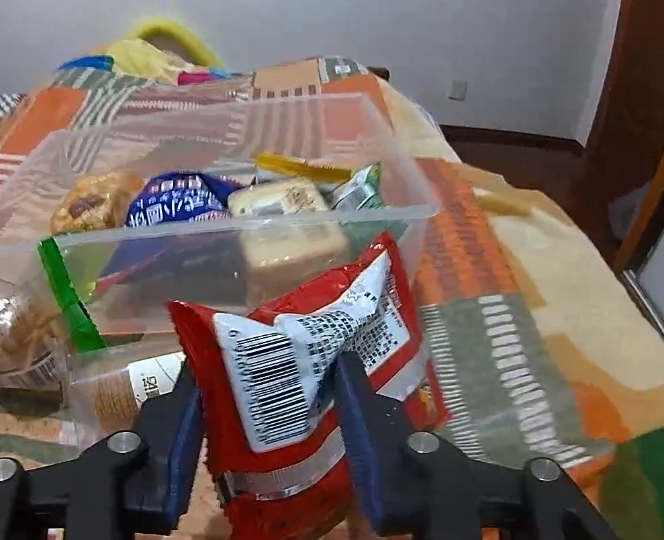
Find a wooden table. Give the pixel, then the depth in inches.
This photo doesn't show any wooden table.
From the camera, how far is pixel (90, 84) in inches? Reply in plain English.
Estimated at 24.3in.
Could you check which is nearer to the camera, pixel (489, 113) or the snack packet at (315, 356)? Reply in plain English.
The nearer one is the snack packet at (315, 356).
